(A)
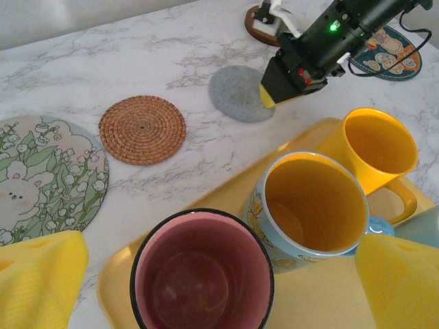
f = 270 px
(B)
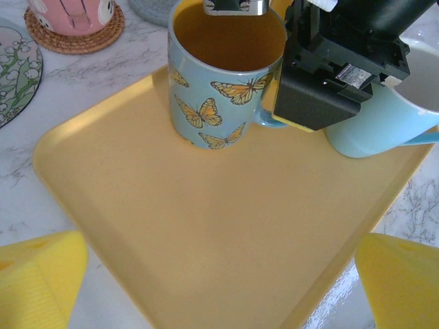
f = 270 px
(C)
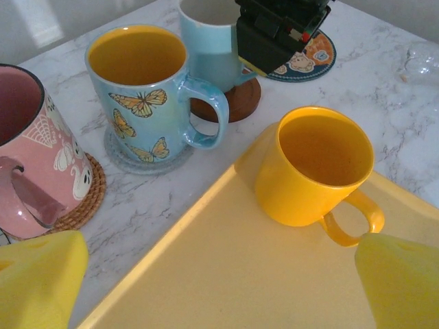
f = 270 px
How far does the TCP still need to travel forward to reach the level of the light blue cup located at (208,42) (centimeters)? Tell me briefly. About 22.4 cm.
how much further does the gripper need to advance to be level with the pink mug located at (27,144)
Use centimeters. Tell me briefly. The pink mug located at (27,144): 9.0 cm.
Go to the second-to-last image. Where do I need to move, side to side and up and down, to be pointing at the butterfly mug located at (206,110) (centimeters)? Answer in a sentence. Translate 1.3 cm to the left and 0.6 cm up.
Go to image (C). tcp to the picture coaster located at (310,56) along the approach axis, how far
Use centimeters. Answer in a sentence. The picture coaster located at (310,56) is 39.9 cm ahead.
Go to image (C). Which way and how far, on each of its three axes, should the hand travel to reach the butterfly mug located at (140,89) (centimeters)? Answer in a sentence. It's 6.4 cm to the left, 2.1 cm up and 13.7 cm forward.
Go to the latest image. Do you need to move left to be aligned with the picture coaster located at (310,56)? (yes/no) no
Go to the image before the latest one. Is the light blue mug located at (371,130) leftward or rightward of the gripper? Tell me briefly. Hmm, right.
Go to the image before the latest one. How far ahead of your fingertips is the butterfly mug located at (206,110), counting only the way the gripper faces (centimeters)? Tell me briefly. About 13.3 cm, forward only.
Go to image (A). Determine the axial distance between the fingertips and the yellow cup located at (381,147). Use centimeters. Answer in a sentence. I'd say 20.5 cm.
